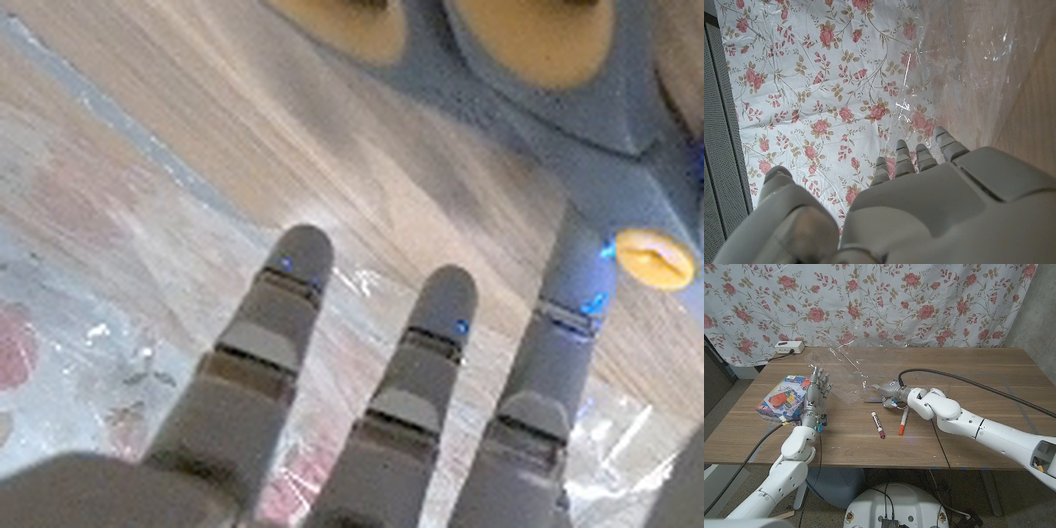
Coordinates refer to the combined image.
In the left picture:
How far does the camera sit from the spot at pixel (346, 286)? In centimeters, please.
29.3 centimeters
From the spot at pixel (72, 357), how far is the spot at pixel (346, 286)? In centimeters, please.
32.9 centimeters
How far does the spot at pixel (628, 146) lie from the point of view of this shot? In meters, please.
0.120 meters
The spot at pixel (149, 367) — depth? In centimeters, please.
59.3 centimeters
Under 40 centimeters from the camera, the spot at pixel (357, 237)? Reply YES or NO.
YES
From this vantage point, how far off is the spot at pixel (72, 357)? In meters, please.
0.568 meters
